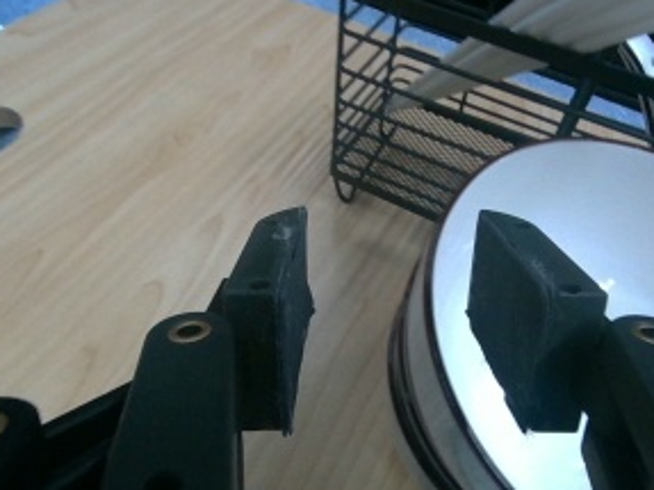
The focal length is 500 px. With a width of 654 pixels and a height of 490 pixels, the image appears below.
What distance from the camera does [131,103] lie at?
0.330 meters

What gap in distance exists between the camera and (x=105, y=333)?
234 millimetres

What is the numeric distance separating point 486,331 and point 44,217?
0.845ft

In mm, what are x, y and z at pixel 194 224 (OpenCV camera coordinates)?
(-72, -11, 273)

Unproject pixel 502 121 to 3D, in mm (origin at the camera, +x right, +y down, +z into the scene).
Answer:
(120, -84, 331)

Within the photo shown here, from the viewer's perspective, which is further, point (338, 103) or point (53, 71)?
point (53, 71)

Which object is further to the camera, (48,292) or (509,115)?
(509,115)

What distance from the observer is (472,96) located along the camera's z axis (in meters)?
0.343

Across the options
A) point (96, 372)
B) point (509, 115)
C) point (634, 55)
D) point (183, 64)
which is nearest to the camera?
point (634, 55)

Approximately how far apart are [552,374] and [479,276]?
1.02 inches

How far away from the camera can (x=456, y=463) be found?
0.402 ft

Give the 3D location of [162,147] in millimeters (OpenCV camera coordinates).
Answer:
(-101, -61, 308)

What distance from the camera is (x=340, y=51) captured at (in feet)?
0.693

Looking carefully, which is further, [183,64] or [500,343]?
[183,64]

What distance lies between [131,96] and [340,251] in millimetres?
186

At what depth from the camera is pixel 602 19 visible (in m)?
0.138

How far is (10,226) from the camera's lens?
26.8cm

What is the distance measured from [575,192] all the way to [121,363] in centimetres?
19.9

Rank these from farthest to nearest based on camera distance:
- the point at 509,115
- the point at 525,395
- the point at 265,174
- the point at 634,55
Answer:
the point at 509,115, the point at 265,174, the point at 634,55, the point at 525,395

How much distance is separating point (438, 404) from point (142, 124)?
27.3 cm

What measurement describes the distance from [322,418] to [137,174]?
17.8cm

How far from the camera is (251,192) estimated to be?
11.39 inches

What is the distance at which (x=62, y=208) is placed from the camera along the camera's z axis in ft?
0.906
